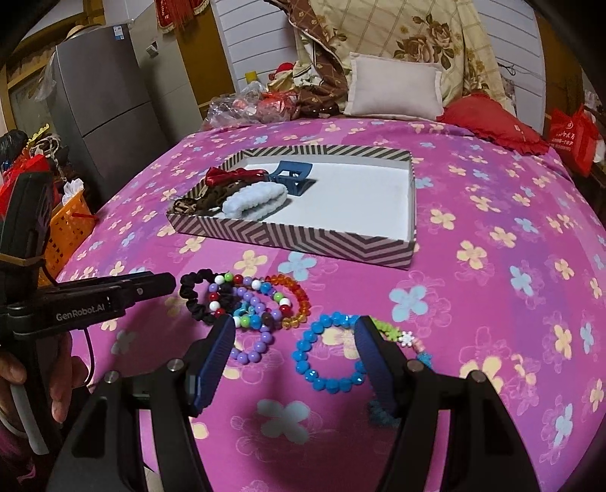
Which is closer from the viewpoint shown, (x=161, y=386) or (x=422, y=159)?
(x=161, y=386)

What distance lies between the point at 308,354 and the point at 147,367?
0.534 feet

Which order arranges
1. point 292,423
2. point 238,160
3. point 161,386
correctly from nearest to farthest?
point 161,386 < point 292,423 < point 238,160

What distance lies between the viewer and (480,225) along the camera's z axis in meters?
0.22

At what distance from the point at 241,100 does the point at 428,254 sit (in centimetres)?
110.0

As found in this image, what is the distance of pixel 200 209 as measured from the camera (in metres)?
0.33

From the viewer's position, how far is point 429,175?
0.32m

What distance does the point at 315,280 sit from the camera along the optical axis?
0.22m

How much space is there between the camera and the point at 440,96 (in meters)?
0.62

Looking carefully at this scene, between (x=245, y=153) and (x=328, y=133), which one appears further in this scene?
(x=328, y=133)

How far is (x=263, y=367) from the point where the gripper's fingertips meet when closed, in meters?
0.07

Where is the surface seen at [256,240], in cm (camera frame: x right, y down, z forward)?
(-4.1, -2.1, 26.5)

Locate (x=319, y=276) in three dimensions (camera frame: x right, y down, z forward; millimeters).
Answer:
(26, 17, 223)

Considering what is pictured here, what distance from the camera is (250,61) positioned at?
3.094ft

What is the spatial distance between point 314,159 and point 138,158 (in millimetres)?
1324

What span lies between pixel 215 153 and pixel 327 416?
677 millimetres

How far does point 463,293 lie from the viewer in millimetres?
171

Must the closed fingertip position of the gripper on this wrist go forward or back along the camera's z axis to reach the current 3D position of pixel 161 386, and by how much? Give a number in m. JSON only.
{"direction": "back", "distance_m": 0.067}

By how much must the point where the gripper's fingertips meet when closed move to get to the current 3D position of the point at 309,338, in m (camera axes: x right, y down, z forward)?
(0.012, 0.026, 0.043)

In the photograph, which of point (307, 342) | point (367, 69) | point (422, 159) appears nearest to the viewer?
point (307, 342)

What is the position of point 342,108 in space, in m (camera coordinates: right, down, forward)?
(0.210, -0.628, 0.803)

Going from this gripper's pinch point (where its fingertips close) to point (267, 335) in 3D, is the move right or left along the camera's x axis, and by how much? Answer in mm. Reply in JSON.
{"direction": "left", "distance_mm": 21}

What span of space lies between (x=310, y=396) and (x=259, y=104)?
1.08 m

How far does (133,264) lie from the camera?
1.003ft

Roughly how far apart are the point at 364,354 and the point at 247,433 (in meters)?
0.11

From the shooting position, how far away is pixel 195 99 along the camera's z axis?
1.24 metres

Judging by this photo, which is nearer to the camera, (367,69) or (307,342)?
(307,342)
